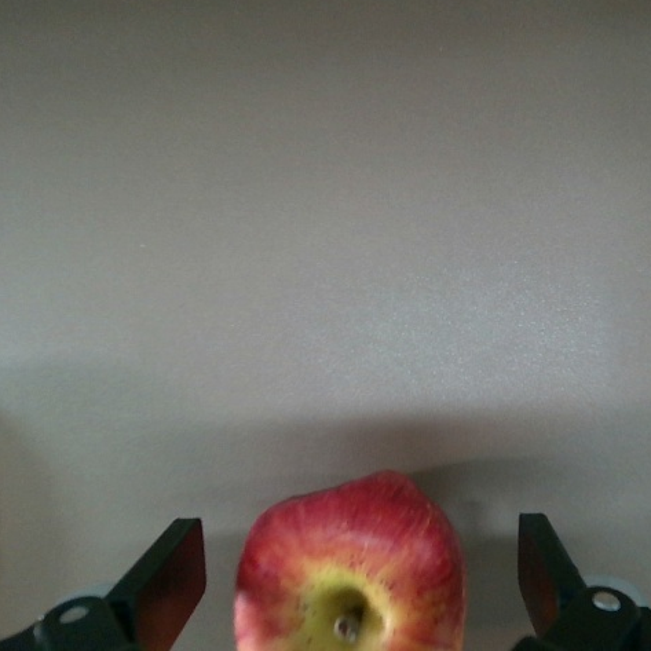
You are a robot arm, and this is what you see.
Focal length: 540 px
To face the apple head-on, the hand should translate 0.002m left and 0.001m down.
